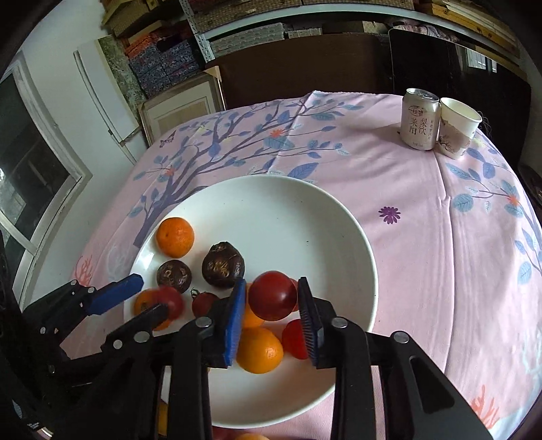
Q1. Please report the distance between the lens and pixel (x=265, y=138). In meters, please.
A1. 0.357 meters.

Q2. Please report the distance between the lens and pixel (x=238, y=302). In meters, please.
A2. 0.099 meters.

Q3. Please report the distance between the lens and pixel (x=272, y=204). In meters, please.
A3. 0.233 meters.

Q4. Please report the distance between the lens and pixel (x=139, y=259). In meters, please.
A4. 0.214 meters.

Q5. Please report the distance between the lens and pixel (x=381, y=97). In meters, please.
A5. 0.365 meters.

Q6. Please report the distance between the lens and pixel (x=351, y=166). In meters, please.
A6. 0.263 meters.

